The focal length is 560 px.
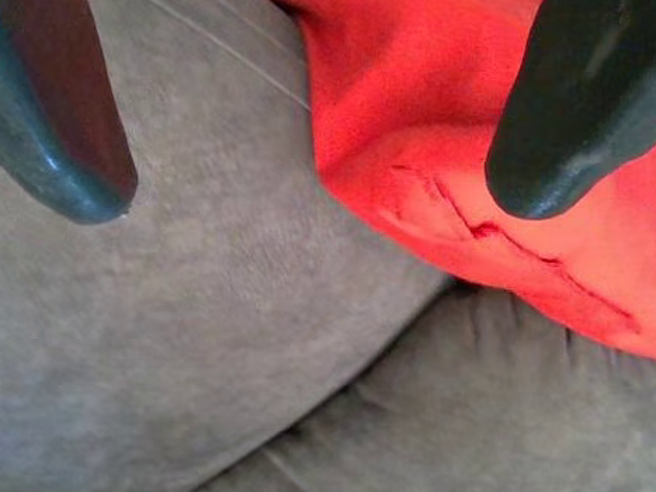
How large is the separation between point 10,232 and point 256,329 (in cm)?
15.3

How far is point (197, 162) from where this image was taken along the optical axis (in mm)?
276

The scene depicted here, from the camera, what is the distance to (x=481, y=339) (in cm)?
38.1

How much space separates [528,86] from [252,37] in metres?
0.247

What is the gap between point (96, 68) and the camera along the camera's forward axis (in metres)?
0.081

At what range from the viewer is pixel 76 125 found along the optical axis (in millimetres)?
72

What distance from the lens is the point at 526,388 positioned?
36.8 cm

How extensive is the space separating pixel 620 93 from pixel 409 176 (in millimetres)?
133

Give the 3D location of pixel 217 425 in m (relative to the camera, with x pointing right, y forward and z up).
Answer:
(-0.081, 0.405, -0.130)

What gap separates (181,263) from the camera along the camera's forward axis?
296 millimetres

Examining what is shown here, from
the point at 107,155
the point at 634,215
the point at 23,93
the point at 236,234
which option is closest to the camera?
the point at 23,93

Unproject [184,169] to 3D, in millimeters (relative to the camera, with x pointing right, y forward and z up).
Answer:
(-71, 273, 38)

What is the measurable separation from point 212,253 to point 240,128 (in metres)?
0.069

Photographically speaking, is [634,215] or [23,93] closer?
[23,93]

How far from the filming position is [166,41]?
260 mm

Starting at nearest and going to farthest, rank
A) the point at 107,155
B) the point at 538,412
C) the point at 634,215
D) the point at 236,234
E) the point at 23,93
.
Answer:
the point at 23,93 → the point at 107,155 → the point at 634,215 → the point at 236,234 → the point at 538,412

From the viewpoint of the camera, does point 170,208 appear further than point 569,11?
Yes

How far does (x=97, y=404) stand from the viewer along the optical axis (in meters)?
0.343

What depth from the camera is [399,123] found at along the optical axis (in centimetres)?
27.4

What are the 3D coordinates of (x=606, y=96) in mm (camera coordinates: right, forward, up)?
(34, 69, 18)

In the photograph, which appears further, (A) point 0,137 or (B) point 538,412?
(B) point 538,412

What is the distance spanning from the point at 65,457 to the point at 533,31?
1.315ft

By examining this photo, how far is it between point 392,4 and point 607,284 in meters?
0.180
